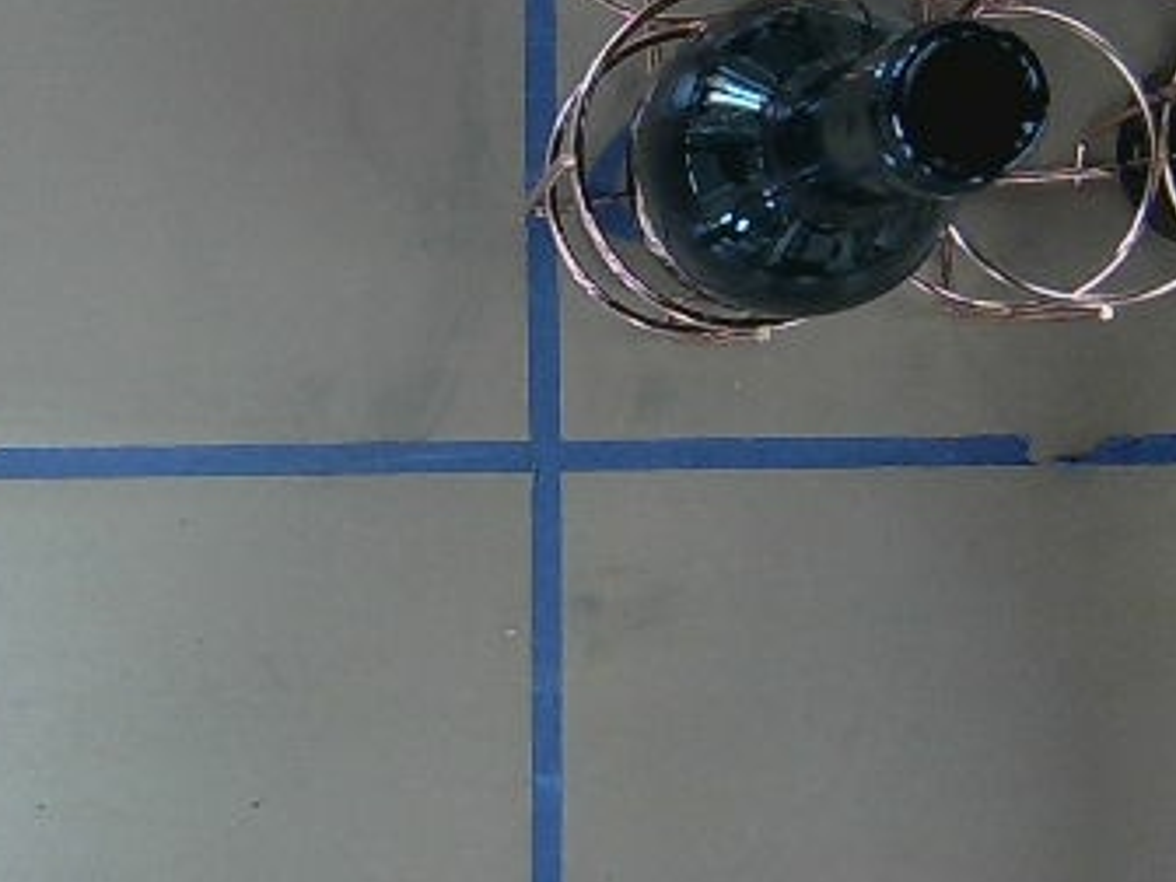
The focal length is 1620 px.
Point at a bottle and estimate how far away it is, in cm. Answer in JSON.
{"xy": [806, 141], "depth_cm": 31.4}
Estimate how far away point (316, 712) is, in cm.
51.4
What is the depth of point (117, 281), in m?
0.51
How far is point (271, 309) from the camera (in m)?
0.51
